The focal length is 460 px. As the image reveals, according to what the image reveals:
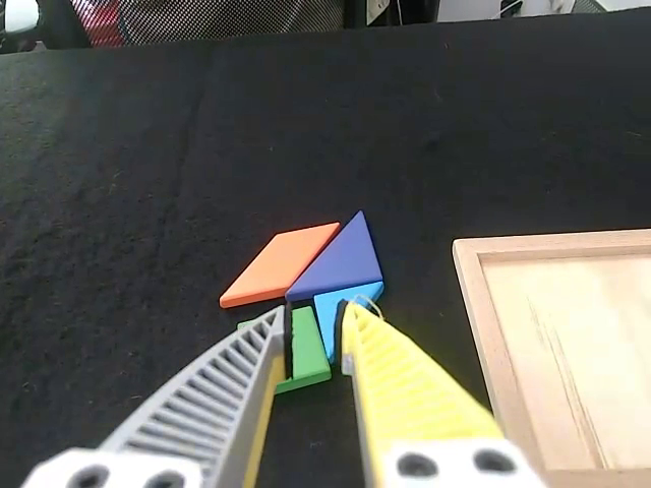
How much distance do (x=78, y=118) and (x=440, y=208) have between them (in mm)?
259

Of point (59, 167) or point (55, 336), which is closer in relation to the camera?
point (55, 336)

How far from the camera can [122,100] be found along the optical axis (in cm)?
34.5

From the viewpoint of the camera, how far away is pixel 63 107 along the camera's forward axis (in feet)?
1.128

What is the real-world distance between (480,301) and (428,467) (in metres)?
0.148

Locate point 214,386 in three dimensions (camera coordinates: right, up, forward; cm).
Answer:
(-2.1, -3.0, 9.5)

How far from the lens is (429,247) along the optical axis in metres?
0.239

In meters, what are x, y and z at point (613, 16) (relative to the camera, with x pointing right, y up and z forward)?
(0.251, 0.186, 0.386)

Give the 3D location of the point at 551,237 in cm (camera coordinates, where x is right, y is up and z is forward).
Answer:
(11.8, 0.1, 23.1)

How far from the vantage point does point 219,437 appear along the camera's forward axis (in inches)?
3.22

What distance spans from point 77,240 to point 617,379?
0.269m

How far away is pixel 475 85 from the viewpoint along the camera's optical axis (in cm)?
33.0

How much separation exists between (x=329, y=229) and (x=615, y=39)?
300mm

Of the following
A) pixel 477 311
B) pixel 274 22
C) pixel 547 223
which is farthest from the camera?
pixel 274 22

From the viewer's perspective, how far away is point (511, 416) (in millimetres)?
180

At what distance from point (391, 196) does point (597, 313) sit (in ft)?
0.379

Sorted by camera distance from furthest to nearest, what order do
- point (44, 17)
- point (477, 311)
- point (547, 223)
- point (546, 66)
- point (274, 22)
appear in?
1. point (274, 22)
2. point (44, 17)
3. point (546, 66)
4. point (547, 223)
5. point (477, 311)

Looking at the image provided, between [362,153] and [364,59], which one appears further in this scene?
[364,59]

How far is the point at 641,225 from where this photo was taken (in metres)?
0.242

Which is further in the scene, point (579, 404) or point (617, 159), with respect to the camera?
point (617, 159)

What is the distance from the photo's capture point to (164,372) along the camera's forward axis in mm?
202

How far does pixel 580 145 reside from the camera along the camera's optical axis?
28.4cm

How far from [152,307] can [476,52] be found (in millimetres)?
302
